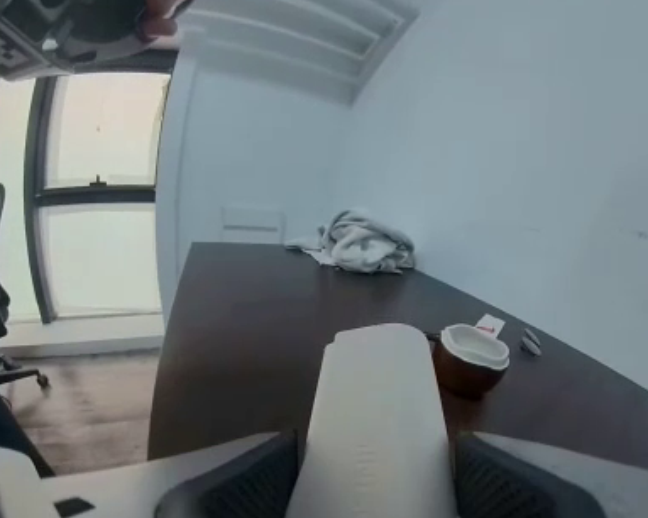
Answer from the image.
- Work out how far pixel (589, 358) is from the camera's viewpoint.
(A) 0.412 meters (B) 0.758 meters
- (A)
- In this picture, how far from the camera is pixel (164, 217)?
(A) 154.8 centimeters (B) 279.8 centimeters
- (A)
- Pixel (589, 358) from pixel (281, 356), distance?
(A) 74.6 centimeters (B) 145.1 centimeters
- (A)
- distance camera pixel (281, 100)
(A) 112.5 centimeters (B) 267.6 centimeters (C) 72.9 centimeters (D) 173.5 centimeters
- (D)
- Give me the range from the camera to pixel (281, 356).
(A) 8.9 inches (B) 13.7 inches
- (B)
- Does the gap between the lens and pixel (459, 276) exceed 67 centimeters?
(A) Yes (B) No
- (A)
